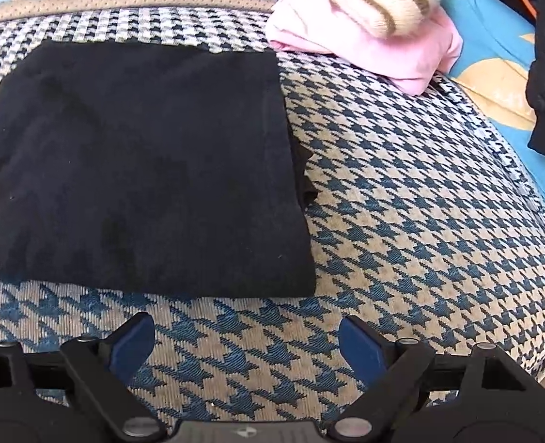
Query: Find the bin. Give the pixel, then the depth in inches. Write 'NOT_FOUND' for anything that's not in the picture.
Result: NOT_FOUND
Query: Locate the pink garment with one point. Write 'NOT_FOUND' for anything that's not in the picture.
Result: (x=370, y=45)
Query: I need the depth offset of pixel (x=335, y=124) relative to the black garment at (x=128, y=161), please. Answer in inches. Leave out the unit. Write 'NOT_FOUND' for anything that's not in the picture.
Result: 4.3
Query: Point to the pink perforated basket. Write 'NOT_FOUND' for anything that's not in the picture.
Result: NOT_FOUND
